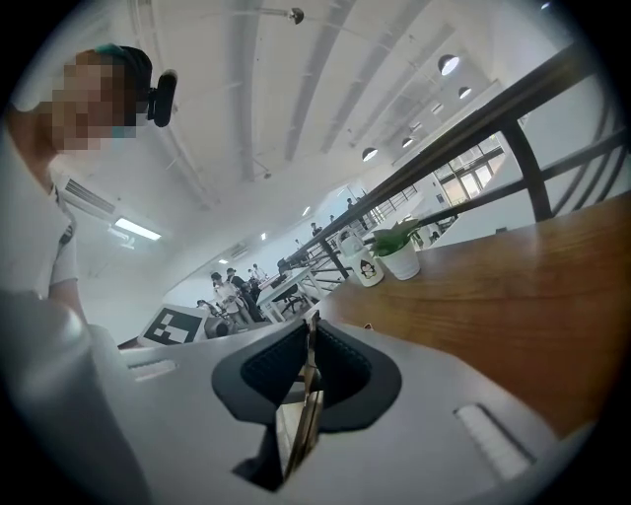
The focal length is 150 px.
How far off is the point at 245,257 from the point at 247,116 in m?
3.424

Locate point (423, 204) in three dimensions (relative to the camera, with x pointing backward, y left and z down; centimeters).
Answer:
(-495.5, -433.2, -165.4)

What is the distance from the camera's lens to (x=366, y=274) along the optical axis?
1.542 feet

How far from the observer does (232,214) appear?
12.212 feet

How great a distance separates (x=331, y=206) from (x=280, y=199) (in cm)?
162.7

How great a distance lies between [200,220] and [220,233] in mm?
671

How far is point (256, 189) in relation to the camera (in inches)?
153.24

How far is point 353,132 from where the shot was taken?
4.029 m

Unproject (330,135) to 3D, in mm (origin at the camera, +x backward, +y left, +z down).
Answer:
(-3937, -540, -3415)

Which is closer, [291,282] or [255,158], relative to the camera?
[291,282]

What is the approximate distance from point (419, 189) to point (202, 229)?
7.731 m

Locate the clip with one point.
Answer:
(308, 395)

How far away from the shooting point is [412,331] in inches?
8.60

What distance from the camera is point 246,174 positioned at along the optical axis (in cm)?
363.4

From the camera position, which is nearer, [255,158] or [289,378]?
[289,378]

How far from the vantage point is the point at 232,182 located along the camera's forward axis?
138.31 inches

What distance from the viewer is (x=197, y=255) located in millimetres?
3435
